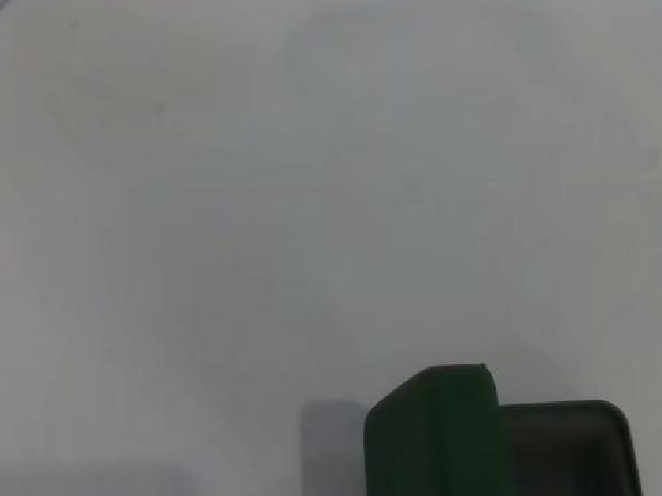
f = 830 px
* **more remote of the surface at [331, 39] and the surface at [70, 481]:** surface at [331, 39]
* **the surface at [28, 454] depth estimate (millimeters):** 271
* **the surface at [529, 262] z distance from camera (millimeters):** 300
